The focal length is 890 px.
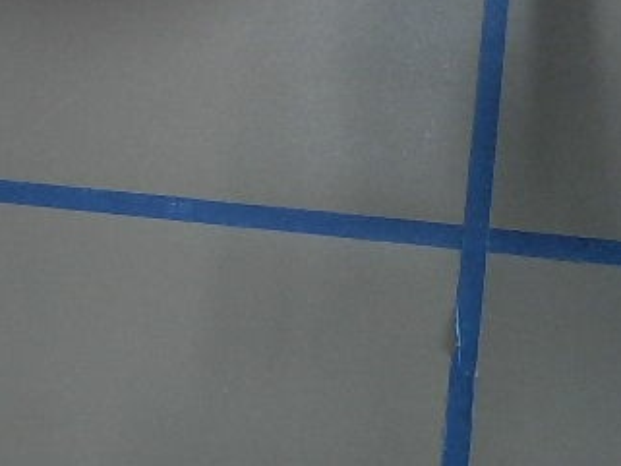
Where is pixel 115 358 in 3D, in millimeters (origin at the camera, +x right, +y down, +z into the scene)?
(-77, 50, 354)

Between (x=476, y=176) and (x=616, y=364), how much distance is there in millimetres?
90

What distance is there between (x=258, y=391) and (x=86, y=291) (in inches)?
3.22

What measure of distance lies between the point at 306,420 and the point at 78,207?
0.425 ft

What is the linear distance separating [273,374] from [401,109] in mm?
121

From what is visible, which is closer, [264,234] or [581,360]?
[581,360]

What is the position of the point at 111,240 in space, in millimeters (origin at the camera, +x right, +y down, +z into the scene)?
(-82, 3, 368)

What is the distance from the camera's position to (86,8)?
0.397 m

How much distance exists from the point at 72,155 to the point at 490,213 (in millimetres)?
176

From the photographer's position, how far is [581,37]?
37.5cm

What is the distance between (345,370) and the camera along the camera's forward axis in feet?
1.136

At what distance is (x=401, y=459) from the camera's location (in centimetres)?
33.6

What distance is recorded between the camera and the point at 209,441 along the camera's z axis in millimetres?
343

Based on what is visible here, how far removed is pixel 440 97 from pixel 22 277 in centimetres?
18.8

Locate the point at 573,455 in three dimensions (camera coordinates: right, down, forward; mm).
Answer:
(97, 82, 331)

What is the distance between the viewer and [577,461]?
0.331 meters

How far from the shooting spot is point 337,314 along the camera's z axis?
352 millimetres

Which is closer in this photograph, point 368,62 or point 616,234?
point 616,234

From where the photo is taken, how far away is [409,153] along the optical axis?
1.206 ft

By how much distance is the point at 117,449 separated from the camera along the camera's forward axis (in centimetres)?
34.5
